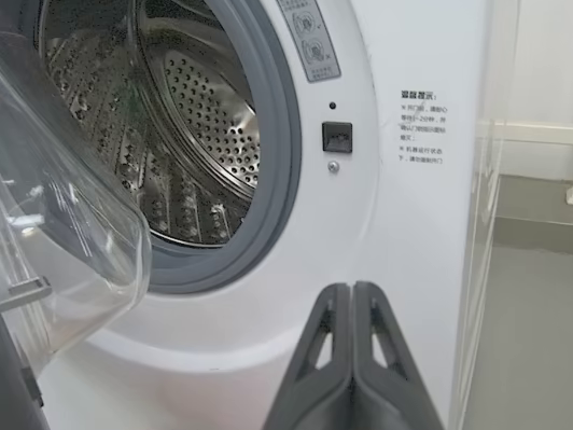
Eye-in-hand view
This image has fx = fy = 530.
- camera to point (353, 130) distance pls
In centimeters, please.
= 35.8
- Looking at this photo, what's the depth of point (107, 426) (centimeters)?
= 62.1
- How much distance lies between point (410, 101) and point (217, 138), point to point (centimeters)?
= 44.1
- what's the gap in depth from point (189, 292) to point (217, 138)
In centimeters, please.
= 22.6
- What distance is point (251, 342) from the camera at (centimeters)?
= 48.5
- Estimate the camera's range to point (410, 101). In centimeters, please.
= 31.7
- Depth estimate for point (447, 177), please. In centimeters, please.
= 32.8
